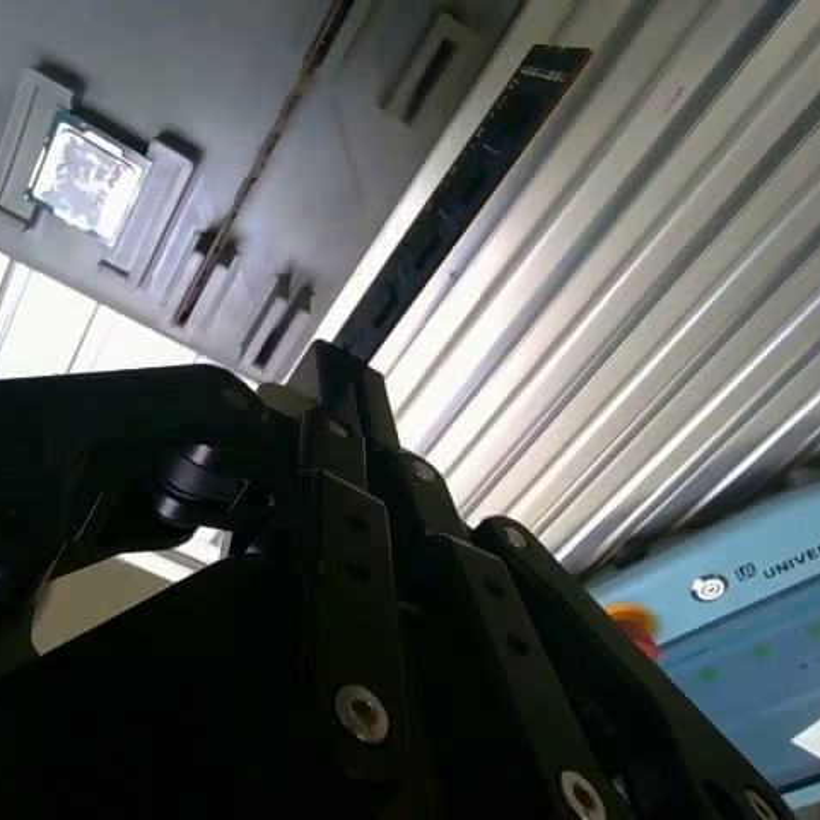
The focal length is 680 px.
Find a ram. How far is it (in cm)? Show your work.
Position in the image: (462, 188)
Endpoints: (349, 349), (563, 49)
Size in the image = √((563 − 349)² + (349 − 49)²) = 369 px
Physical size ≈ 7.8 cm
Depth = focal length × physical size / size in the image = 680 × 7.8 / 369 = 14.4 cm
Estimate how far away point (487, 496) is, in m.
0.34
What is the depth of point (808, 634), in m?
0.34
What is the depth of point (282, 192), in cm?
26.1
